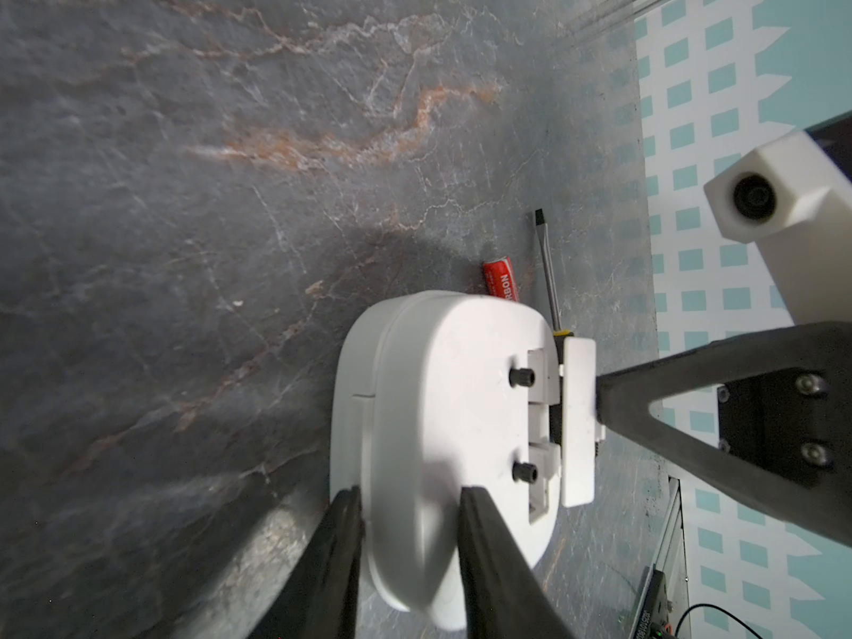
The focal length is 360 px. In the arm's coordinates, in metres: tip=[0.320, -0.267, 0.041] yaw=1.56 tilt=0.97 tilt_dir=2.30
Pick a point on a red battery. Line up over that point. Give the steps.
Red battery: pixel (497, 269)
Spot straight below the gripper: (404, 512)
Error right in the image ≈ 0.087 m
Error up in the image ≈ 0.079 m
Image right, in the arm's axes = (cos(yaw), sin(yaw)) = (cos(1.56), sin(1.56)) = (0.011, 1.000)
Image up, in the arm's axes = (-sin(yaw), cos(yaw)) = (-1.000, 0.011)
Move = error right × image right + error up × image up = 0.087 × (0.011, 1.000) + 0.079 × (-1.000, 0.011) = (-0.078, 0.088) m
Target = tip + move = (0.320, -0.267) + (-0.078, 0.088) = (0.242, -0.179) m
Distance to move = √((-0.078)² + 0.088²) = 0.118 m
Lined up before moving (within 0.02 m)? 0.118 ≥ 0.02, so no
